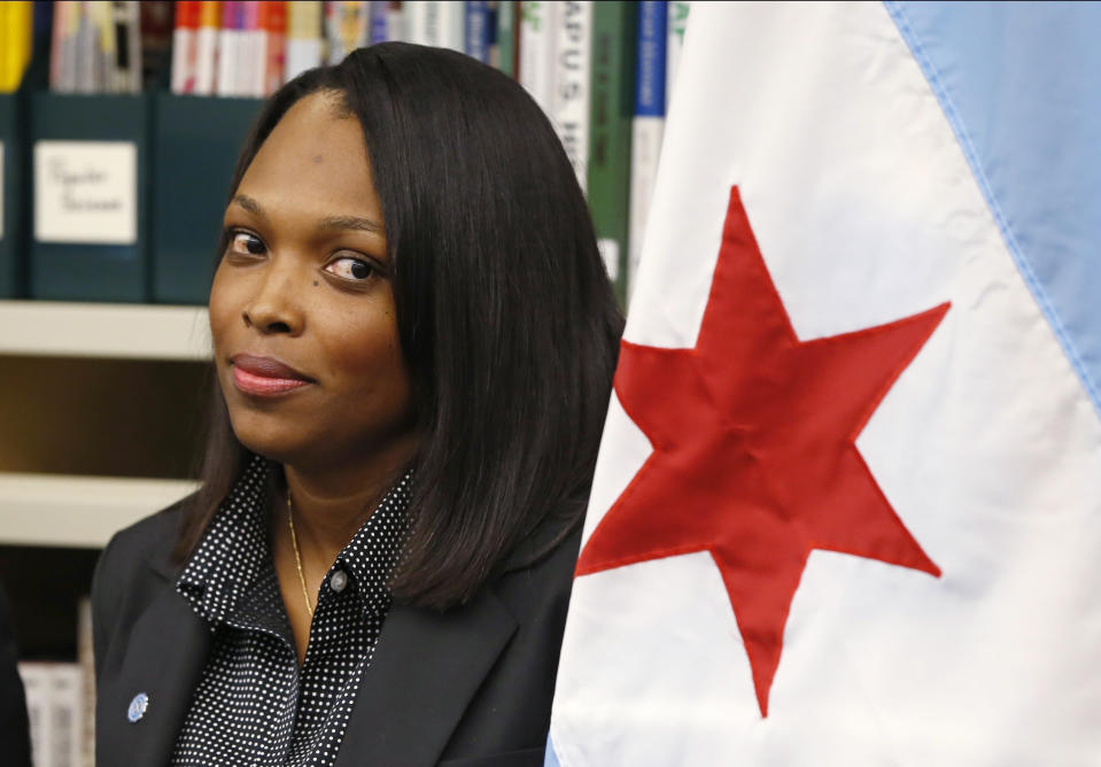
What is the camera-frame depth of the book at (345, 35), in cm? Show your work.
Edge pixels: (333, 1), (333, 63)
Actual size across the line of sight ≈ 4.1 cm
Apparent size = 63 - 1 = 62 px
Focal length ≈ 4600 px
Depth = focal length · actual size / apparent size = 4600 · 4.1 / 62 = 304.2 cm
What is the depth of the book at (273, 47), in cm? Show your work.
Edge pixels: (273, 0), (274, 92)
Actual size across the line of sight ≈ 6.0 cm
Apparent size = √((274 - 273)² + (92 - 0)²) = 92 px
Depth = focal length · actual size / apparent size = 4600 · 6.0 / 92 = 300.0 cm
